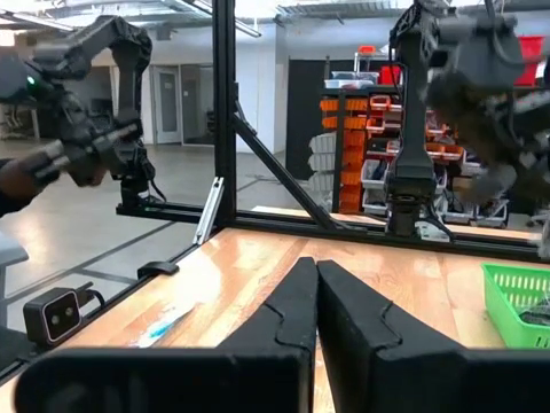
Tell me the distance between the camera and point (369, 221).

78.1 centimetres

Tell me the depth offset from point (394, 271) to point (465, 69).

-23.3 centimetres

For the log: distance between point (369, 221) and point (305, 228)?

14.7 centimetres

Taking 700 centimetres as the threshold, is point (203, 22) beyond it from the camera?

nope

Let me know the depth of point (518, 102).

38.9 centimetres

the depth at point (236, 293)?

51.4 centimetres

